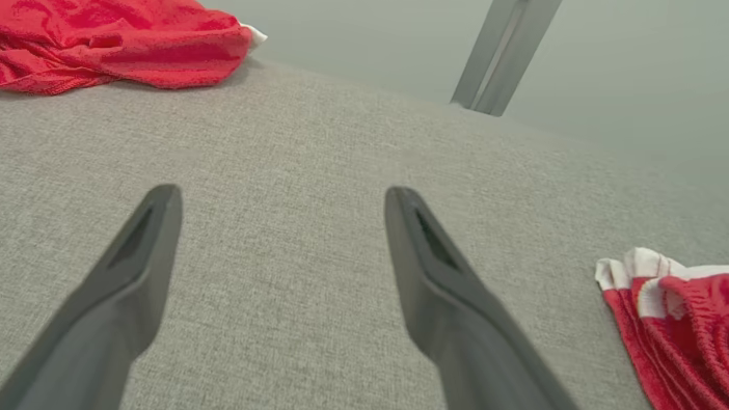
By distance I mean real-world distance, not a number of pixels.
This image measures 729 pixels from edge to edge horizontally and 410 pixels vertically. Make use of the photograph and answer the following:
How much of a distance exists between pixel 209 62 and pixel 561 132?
1.957 ft

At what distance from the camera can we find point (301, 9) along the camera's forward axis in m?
0.693

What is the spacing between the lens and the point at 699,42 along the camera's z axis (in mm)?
706

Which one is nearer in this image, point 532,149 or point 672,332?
point 672,332

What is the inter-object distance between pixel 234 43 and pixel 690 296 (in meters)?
0.294

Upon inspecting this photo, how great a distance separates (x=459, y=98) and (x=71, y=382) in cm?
75.3

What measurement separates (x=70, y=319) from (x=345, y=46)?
703mm

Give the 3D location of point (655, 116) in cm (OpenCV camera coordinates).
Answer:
(39.5, -12.4, 77.1)

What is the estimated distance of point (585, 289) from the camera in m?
0.288

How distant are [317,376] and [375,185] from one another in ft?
0.438

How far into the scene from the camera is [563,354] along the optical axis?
0.249 meters

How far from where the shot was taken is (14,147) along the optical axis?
0.247 metres

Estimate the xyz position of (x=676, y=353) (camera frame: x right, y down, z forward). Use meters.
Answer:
(0.131, 0.063, 0.244)

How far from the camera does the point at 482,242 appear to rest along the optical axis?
294mm

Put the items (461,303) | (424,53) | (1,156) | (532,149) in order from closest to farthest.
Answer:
(461,303)
(1,156)
(532,149)
(424,53)

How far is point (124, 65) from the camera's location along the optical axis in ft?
1.025

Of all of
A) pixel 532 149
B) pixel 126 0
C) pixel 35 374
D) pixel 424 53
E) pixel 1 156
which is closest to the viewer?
pixel 35 374

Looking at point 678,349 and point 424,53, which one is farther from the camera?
point 424,53

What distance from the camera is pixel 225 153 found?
292 millimetres

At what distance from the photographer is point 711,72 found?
28.71 inches

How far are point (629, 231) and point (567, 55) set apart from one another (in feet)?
1.460

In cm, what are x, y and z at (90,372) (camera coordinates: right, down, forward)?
(-3.6, 2.3, 6.3)
